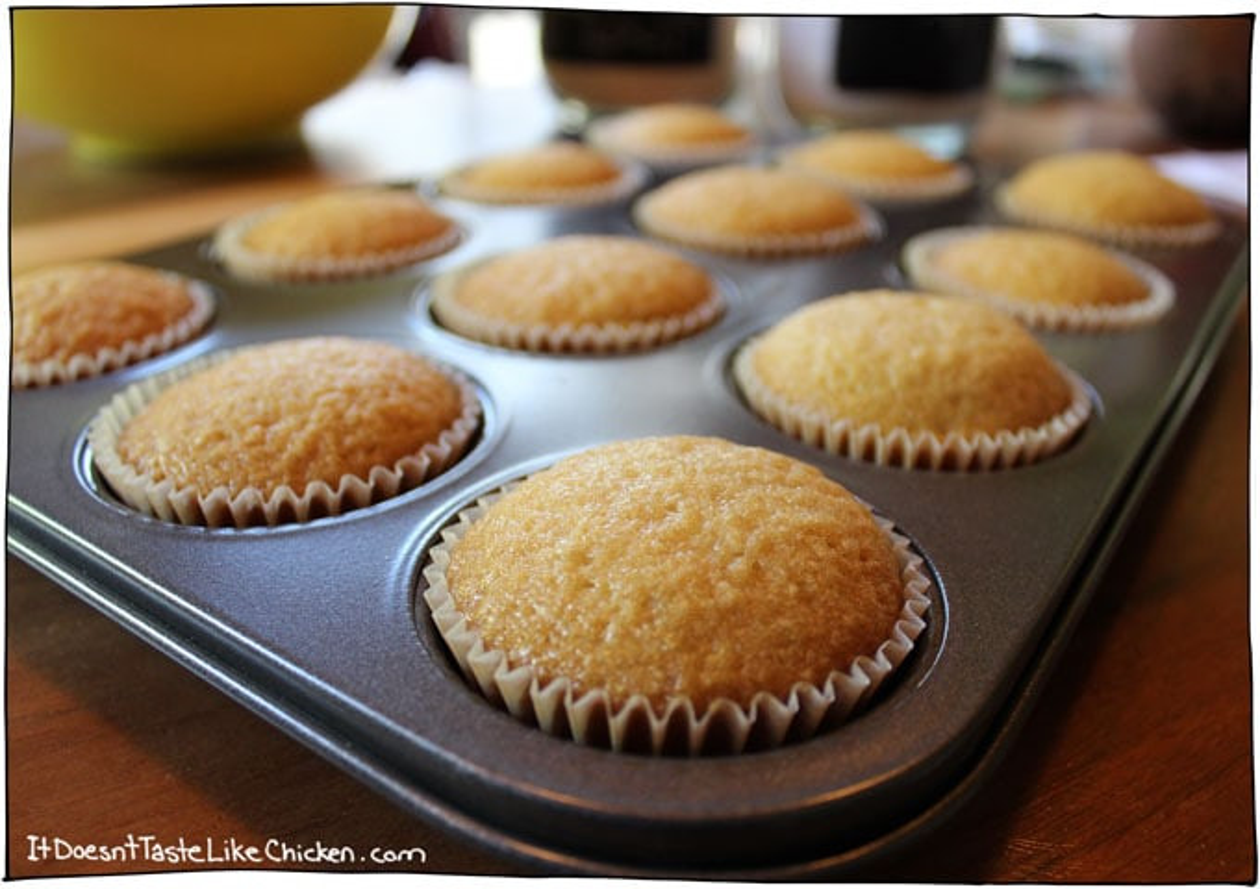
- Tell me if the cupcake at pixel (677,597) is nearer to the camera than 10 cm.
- Nope
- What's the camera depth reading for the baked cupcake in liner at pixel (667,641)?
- Around 21.4 cm
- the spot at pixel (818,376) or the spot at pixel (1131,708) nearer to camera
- The spot at pixel (1131,708)
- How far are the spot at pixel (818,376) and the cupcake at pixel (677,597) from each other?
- Around 8.7 cm
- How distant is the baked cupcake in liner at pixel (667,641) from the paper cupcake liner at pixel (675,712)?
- Around 1.2 cm
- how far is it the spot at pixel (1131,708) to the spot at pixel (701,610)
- Around 7.4 cm
